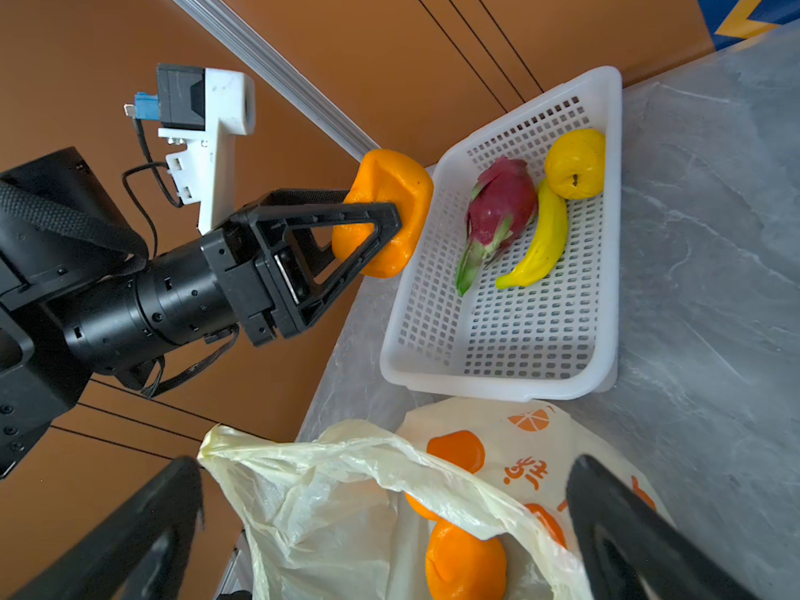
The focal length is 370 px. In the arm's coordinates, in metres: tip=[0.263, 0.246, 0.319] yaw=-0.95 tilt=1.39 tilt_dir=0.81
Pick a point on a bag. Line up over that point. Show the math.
Bag: pixel (526, 472)
Spot straight below the gripper: below the image
Offset right in the image: about -0.053 m
Offset up in the image: about 0.060 m
Image right, in the arm's axes = (cos(yaw), sin(yaw)) = (cos(-0.95), sin(-0.95)) = (0.582, -0.813)
Image up, in the arm's axes = (-sin(yaw), cos(yaw)) = (0.813, 0.582)
Move = offset right * image right + offset up * image up = -0.053 * (0.582, -0.813) + 0.060 * (0.813, 0.582) = (0.018, 0.078) m
New position = tip + move = (0.263, 0.246) + (0.018, 0.078) = (0.281, 0.324) m
Distance to move = sqrt(0.018^2 + 0.078^2) = 0.080 m
Already lined up (within 0.02 m)? 0.080 >= 0.02, so no
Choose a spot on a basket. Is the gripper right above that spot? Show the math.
Basket: pixel (496, 386)
Spot straight below the gripper: below the image
Offset right in the image: about -0.066 m
Offset up in the image: about 0.132 m
Image right, in the arm's axes = (cos(yaw), sin(yaw)) = (cos(-0.95), sin(-0.95)) = (0.582, -0.813)
Image up, in the arm's axes = (-sin(yaw), cos(yaw)) = (0.813, 0.582)
Move = offset right * image right + offset up * image up = -0.066 * (0.582, -0.813) + 0.132 * (0.813, 0.582) = (0.069, 0.130) m
New position = tip + move = (0.263, 0.246) + (0.069, 0.130) = (0.332, 0.376) m
Distance to move = sqrt(0.069^2 + 0.130^2) = 0.147 m
Lined up (within 0.02 m)? 0.147 >= 0.02, so no
